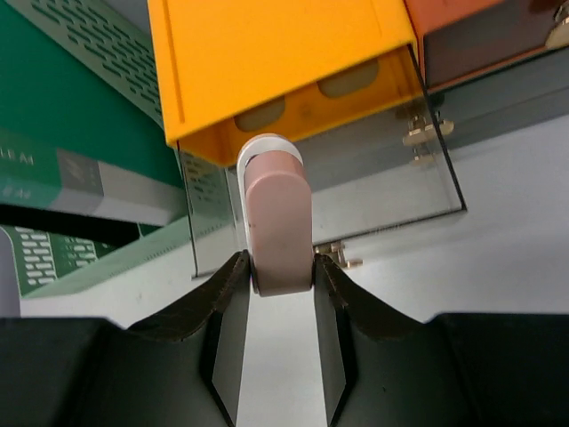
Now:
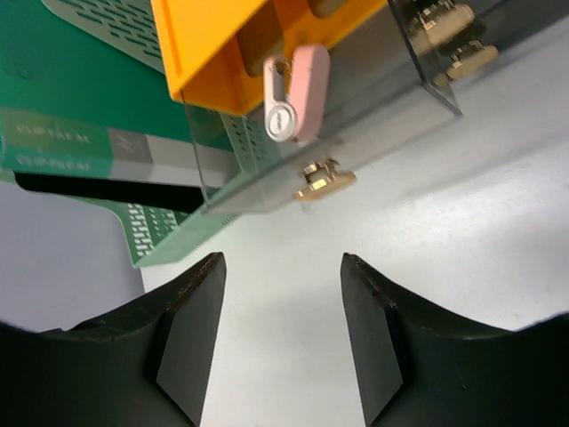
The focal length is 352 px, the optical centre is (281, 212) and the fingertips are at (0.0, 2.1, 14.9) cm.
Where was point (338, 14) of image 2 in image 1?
[346, 99]
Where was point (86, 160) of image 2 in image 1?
[29, 186]
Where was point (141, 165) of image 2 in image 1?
[91, 197]
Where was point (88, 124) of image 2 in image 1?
[38, 143]
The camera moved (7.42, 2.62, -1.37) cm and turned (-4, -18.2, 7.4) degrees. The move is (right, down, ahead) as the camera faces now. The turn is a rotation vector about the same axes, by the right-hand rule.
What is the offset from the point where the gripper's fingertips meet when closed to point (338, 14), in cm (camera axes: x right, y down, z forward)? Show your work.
In image 1: (346, 99)
Lens distortion: small
With the camera's turn undone = (346, 99) rotated by (4, 18.2, -7.4) degrees = (457, 40)
Shift in x = 457 - 338 = 119 px
Pixels from centre = 457 - 281 = 176 px
Depth = (focal length * move right - pixels from centre * move ahead) / shift = (352 * 7.42 - 176 * (-1.37)) / 119 = (2611.84 - (-241.12)) / 119 = 2852.96 / 119 = 24.0 cm
Right of the camera ≈ 3.9 cm
Down from the camera ≈ -13.7 cm
Offset = (right, down, depth) - fingertips = (3.9, -13.7, 24.0) - (0.0, 2.1, 14.9) = (3.9, -15.8, 9.1) cm
Between the fingers? no
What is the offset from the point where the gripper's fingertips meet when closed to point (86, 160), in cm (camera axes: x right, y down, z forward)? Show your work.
In image 1: (29, 186)
Lens distortion: small
With the camera's turn undone = (29, 186) rotated by (4, 18.2, -7.4) degrees = (167, 188)
Shift in x = 167 - 86 = 81 px
Pixels from centre = 167 - 281 = -114 px
Depth = (focal length * move right - pixels from centre * move ahead) / shift = (352 * 7.42 - (-114) * (-1.37)) / 81 = (2611.84 - 156.18) / 81 = 2455.66 / 81 = 30.3 cm
Right of the camera ≈ -17.0 cm
Down from the camera ≈ -4.5 cm
Offset = (right, down, depth) - fingertips = (-17.0, -4.5, 30.3) - (0.0, 2.1, 14.9) = (-17.0, -6.6, 15.4) cm
Between the fingers? no
